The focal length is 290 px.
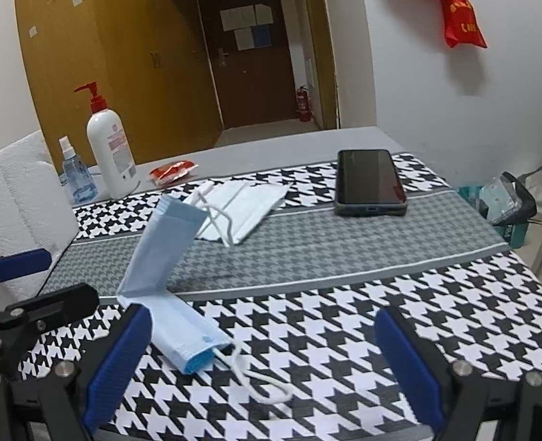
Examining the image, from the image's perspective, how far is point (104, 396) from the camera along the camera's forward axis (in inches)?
2.50

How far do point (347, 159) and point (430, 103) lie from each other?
1.124m

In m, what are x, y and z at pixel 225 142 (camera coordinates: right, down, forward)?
(-0.528, -0.901, 3.288)

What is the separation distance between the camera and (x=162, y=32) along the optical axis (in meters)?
1.882

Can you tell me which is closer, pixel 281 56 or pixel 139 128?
pixel 139 128

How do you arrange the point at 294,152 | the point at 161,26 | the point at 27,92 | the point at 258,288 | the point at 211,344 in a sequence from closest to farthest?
1. the point at 211,344
2. the point at 258,288
3. the point at 294,152
4. the point at 27,92
5. the point at 161,26

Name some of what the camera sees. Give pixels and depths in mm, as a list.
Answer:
- tall wooden wardrobe [79, 44]: 1078 mm
- dark brown door [252, 51]: 3308 mm

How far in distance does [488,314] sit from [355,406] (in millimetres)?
116

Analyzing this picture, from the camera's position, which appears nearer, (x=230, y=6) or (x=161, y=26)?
(x=161, y=26)

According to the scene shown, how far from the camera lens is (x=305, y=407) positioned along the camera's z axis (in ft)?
0.448

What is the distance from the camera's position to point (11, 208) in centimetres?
22.4

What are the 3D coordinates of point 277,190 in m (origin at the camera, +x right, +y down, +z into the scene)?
(0.008, -0.036, 0.350)

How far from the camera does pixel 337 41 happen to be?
1.559 m

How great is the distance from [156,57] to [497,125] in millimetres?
2266

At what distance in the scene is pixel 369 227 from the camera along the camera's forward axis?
267 mm

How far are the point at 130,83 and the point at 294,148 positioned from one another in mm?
1453

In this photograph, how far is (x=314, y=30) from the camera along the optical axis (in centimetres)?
225.7

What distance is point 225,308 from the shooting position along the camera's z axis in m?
0.211
